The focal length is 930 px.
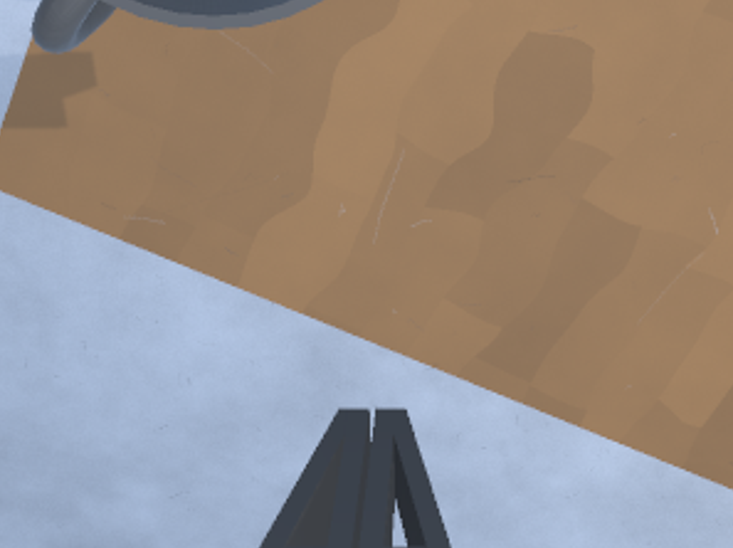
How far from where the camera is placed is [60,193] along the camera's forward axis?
13.64 inches

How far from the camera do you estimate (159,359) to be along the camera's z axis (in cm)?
38.5

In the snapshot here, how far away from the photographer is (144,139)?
332 mm

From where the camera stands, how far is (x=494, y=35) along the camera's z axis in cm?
30.1

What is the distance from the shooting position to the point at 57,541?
441 mm

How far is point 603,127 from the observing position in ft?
1.035

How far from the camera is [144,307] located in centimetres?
37.2
